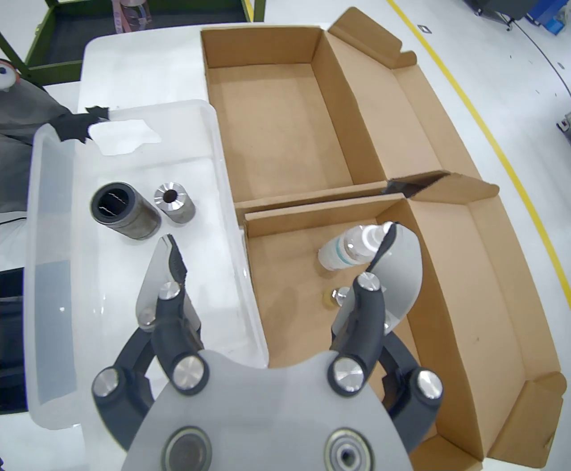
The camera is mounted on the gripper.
camera range to the cardboard box seen at (468,276) (inches):
11.2
camera range to the point at (430,448) (inches):
9.3
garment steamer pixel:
not in this picture
which farther the point at (189,182) or the smaller silver collet:
point at (189,182)
